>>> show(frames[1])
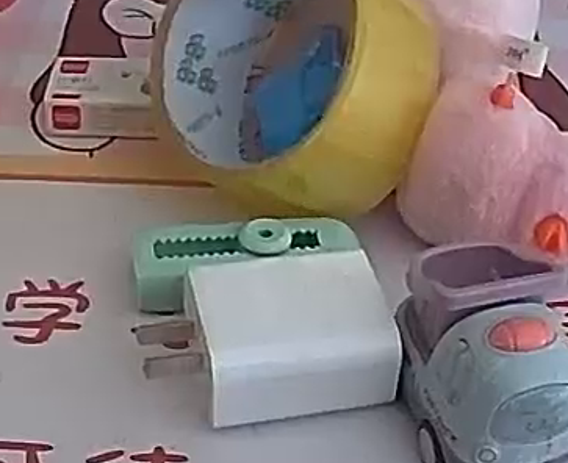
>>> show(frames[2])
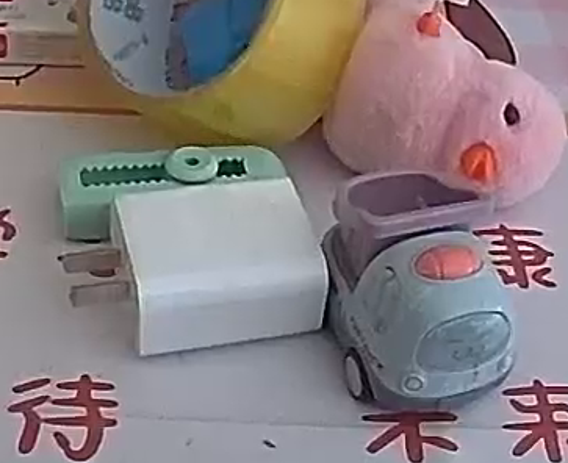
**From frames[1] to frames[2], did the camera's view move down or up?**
down

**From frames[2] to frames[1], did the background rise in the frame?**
no

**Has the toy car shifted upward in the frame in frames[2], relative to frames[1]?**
yes

